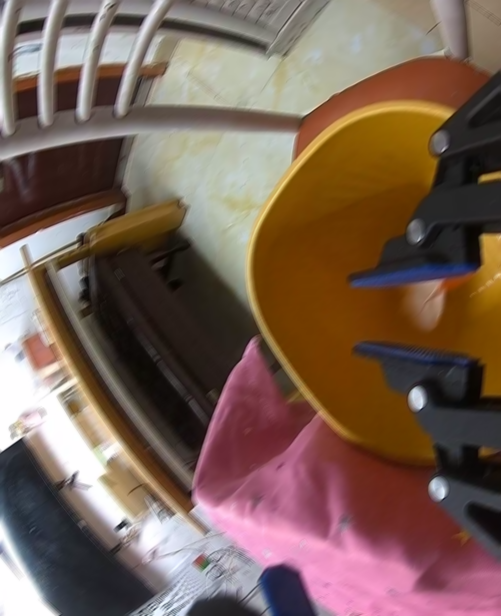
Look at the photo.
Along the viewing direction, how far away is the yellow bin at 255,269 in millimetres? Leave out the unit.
223

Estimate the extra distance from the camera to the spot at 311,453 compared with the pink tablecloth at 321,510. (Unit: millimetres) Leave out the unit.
59

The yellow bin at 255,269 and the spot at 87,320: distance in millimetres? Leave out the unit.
1410

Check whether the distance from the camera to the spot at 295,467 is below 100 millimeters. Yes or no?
no

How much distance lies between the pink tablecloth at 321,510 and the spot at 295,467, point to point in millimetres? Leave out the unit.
55

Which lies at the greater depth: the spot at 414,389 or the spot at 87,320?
spot at 87,320

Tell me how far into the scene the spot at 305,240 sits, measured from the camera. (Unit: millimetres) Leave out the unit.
242

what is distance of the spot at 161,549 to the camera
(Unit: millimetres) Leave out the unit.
1049

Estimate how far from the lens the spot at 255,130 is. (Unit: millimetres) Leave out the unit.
327

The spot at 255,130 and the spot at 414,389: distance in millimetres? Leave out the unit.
358

